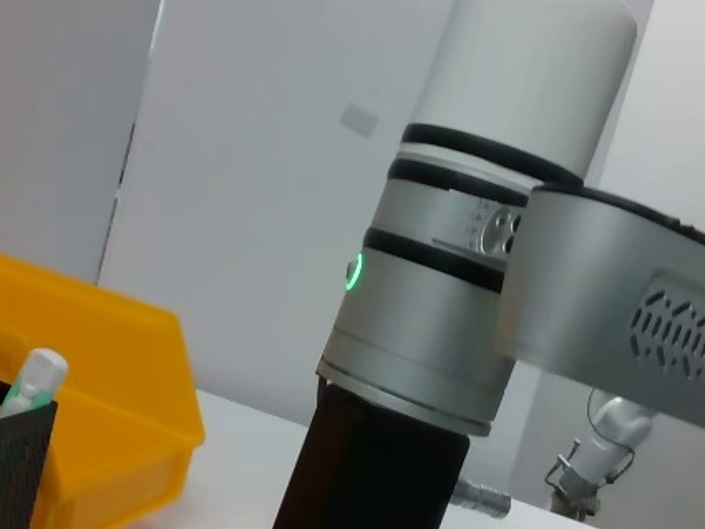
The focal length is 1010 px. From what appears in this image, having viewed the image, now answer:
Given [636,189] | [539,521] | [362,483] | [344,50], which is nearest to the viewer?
[362,483]

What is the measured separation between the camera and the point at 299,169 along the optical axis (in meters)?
0.865

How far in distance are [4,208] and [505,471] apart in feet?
1.505

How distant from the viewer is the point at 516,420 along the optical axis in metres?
0.854

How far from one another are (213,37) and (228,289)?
0.718 feet

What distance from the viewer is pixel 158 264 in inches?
35.07

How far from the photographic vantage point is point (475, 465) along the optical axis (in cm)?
86.1

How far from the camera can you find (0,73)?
67.9 cm

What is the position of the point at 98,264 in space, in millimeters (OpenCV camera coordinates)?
(-229, 0, 898)

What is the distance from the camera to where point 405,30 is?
0.844 m

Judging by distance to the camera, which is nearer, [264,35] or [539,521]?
[539,521]

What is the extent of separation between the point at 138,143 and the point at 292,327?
21.3 cm

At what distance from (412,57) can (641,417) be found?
1.214m

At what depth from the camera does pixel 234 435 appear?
2.524 feet

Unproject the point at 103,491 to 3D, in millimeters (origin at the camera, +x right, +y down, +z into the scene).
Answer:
(-114, 104, 457)

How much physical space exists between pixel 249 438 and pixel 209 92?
30.5cm

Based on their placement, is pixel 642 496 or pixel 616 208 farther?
pixel 642 496

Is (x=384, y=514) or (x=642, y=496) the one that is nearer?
(x=384, y=514)

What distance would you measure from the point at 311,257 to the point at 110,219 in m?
0.186

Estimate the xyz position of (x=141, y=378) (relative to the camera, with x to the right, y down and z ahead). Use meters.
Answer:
(-0.115, 0.063, 0.545)

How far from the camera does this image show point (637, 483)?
8.190 ft

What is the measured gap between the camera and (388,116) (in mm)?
851

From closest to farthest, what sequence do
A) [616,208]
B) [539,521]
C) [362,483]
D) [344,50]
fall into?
[616,208]
[362,483]
[539,521]
[344,50]
